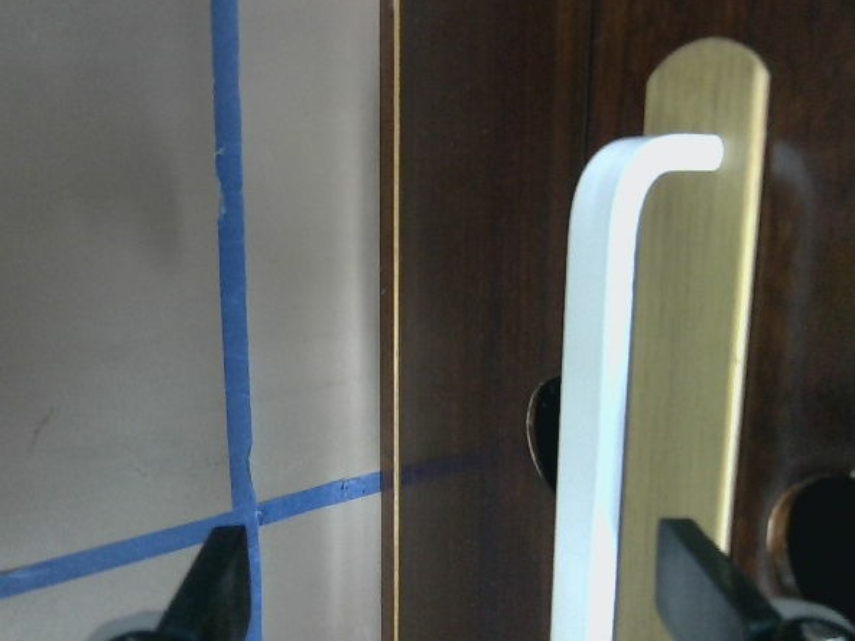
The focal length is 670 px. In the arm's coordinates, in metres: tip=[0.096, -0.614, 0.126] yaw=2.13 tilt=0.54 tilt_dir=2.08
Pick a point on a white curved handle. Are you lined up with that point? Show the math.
White curved handle: at (621, 172)
Spot straight below the gripper: (265, 405)
Offset right in the picture: about 0.021 m
Offset up in the picture: about 0.085 m
Picture right, in the arm's axes = (cos(yaw), sin(yaw)) = (cos(2.13), sin(2.13)) = (-0.531, 0.848)
Picture up, in the arm's axes = (-sin(yaw), cos(yaw)) = (-0.848, -0.531)
Move = offset right * picture right + offset up * picture up = 0.021 * (-0.531, 0.848) + 0.085 * (-0.848, -0.531) = (-0.083, -0.027) m
New position = tip + move = (0.096, -0.614) + (-0.083, -0.027) = (0.013, -0.641) m
Length of the move = sqrt((-0.083)^2 + (-0.027)^2) = 0.087 m
Lined up (within 0.02 m)? 0.087 >= 0.02, so no
